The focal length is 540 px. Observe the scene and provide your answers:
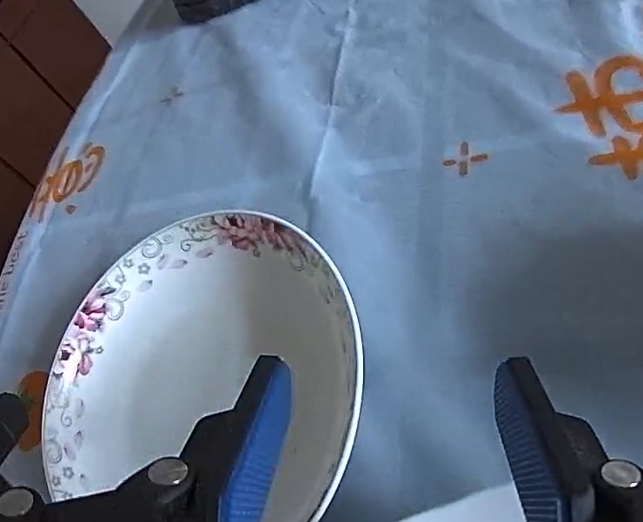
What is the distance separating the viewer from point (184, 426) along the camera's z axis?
0.237m

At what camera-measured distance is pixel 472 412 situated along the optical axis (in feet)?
0.605

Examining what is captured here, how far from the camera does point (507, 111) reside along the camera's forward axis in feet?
0.796

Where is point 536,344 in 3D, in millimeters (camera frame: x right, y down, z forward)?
(79, 32, 185)

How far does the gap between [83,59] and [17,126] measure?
1.603 feet

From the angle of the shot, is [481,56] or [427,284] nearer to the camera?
[427,284]

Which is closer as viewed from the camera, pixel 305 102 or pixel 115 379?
pixel 115 379

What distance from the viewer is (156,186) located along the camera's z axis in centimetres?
33.8

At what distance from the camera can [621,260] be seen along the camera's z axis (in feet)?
0.603

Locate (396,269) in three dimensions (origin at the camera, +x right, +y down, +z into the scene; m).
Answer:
(0.032, 0.004, 0.228)

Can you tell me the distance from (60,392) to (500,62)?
289 millimetres

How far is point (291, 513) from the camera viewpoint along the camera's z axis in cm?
18.7

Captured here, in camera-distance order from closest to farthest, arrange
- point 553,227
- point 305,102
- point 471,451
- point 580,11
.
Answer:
point 471,451
point 553,227
point 580,11
point 305,102

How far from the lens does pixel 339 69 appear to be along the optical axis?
0.315 m

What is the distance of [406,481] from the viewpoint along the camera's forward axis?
18.3 centimetres

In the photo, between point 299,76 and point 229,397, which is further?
point 299,76

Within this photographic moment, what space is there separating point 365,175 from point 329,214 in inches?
1.04

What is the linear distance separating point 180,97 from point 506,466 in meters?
0.336

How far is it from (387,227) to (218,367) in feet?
0.335

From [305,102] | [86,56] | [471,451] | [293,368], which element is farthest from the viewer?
[86,56]

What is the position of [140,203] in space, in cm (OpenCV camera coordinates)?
(-12.0, -3.6, 33.8)

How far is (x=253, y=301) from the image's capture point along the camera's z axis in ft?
0.822

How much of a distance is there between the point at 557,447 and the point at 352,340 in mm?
115
